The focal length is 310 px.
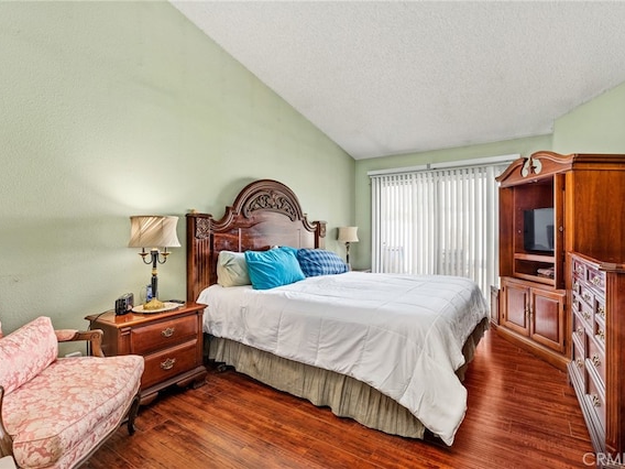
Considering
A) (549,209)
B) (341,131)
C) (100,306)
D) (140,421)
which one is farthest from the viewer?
(341,131)

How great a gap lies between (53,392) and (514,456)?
2268 mm

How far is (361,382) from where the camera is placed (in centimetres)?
196

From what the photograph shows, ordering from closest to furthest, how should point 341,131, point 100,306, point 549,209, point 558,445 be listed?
1. point 558,445
2. point 100,306
3. point 549,209
4. point 341,131

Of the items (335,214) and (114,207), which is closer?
(114,207)

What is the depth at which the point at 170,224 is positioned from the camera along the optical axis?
236 centimetres

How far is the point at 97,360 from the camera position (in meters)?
1.77

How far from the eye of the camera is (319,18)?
2698 mm

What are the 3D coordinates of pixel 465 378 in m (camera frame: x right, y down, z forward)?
(1.28, 1.19, 2.50)

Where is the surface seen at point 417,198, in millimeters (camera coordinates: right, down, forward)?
(1684, -572, 4856)

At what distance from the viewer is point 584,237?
7.72 feet

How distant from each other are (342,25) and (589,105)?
2.66 metres

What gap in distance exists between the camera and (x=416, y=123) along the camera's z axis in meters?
4.05

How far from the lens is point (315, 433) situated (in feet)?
6.04

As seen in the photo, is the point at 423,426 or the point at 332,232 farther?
the point at 332,232

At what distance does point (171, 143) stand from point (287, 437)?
99.1 inches

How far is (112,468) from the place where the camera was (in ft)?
5.32

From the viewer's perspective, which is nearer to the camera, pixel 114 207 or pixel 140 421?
pixel 140 421

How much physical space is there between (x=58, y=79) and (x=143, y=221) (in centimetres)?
107

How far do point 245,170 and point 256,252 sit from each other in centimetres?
100

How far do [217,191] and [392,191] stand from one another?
2.99 m

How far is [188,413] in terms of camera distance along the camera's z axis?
2.09 metres

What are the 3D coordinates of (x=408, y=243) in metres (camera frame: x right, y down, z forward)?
(1.57, 0.15, 4.95)
